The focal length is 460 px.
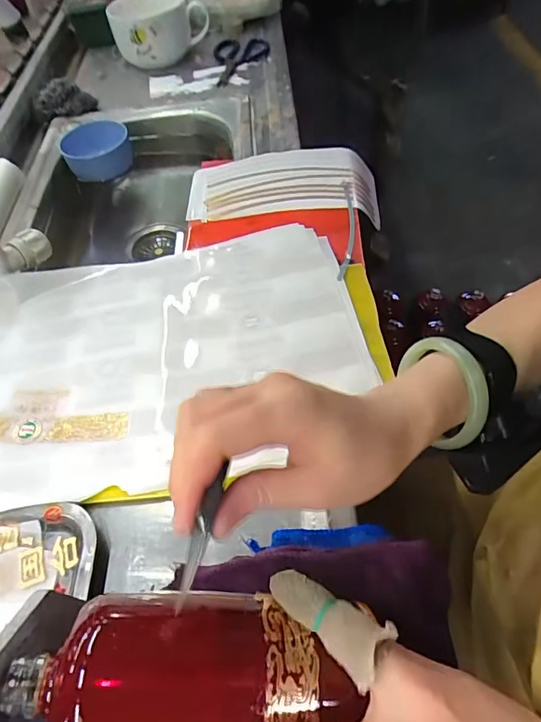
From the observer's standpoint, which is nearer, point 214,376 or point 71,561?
point 71,561

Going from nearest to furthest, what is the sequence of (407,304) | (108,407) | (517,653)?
1. (517,653)
2. (108,407)
3. (407,304)

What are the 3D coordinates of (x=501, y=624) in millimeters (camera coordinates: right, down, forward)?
(180, 205, 356)

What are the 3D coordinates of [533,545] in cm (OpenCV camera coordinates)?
(21.6, 15.1, 37.5)

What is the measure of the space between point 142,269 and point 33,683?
41.6cm

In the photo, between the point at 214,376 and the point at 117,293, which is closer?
the point at 214,376

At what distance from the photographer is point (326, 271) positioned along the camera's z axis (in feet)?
1.699

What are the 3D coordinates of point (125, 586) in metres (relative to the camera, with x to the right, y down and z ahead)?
(-0.113, 0.176, 0.356)

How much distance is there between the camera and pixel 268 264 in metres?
0.529

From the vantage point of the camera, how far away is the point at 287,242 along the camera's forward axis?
554 millimetres

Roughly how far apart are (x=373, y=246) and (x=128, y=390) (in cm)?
114.1

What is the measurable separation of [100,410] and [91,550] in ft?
0.425

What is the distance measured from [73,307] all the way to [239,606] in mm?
382

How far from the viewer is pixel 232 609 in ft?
0.827

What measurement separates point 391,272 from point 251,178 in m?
0.950

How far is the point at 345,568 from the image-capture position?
30.2 cm

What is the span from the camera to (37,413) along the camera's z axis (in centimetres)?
43.8

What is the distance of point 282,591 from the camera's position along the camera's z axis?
248mm

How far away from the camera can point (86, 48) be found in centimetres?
96.4

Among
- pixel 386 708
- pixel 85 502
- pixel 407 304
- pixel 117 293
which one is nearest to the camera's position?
pixel 386 708

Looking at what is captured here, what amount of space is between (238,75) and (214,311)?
591 mm

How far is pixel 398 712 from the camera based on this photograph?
0.199m
